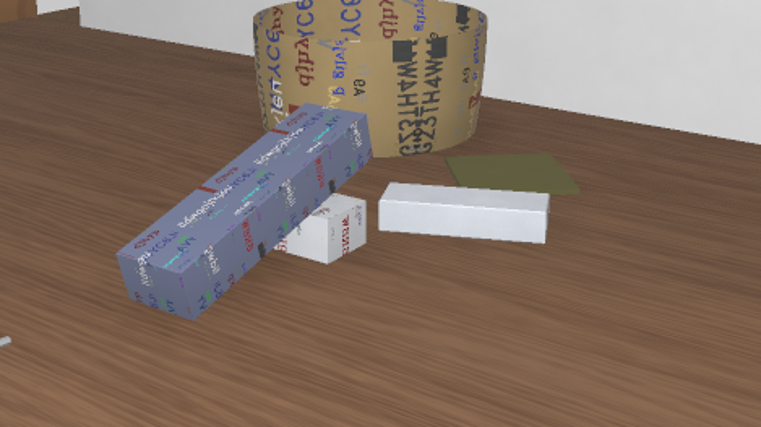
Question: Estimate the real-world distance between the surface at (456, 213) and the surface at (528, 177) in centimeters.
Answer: About 12cm.

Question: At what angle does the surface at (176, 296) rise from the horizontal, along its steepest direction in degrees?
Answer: About 75°.

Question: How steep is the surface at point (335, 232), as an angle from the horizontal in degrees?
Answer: About 90°.

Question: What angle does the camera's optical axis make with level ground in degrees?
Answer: About 21°.

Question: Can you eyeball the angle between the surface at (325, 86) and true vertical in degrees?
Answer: About 4°.

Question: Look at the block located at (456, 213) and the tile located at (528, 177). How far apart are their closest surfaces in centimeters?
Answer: About 4cm.

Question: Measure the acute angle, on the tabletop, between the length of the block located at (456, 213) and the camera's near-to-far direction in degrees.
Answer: About 79°.

